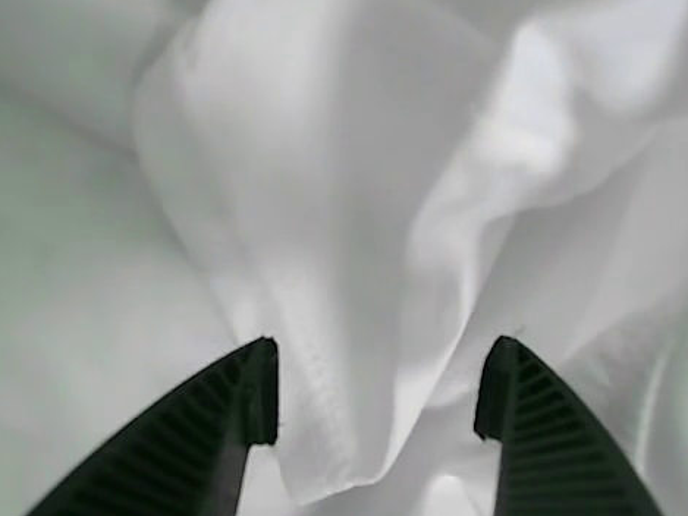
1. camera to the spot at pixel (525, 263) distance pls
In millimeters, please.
155
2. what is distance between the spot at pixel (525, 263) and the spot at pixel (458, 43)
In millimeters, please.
53
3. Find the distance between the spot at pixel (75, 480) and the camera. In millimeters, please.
95
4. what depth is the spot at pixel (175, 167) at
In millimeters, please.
150
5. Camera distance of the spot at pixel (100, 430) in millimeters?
167
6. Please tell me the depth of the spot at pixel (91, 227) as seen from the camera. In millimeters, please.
160
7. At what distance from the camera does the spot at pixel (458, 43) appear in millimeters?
150
